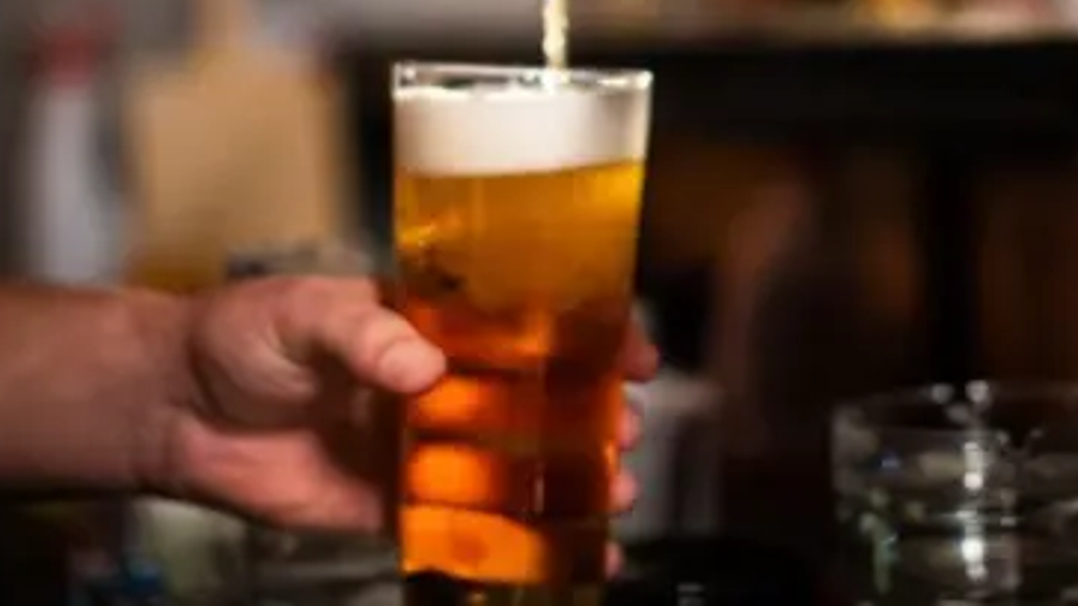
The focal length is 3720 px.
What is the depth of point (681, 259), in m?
2.345
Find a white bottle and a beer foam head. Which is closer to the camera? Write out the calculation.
White bottle: at (69, 158), depth ≈ 281.5 cm
Beer foam head: at (518, 129), depth ≈ 120.4 cm
Compare the depths: 120.4 < 281.5
Closer: beer foam head
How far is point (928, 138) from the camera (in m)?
2.020
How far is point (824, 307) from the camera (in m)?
2.024
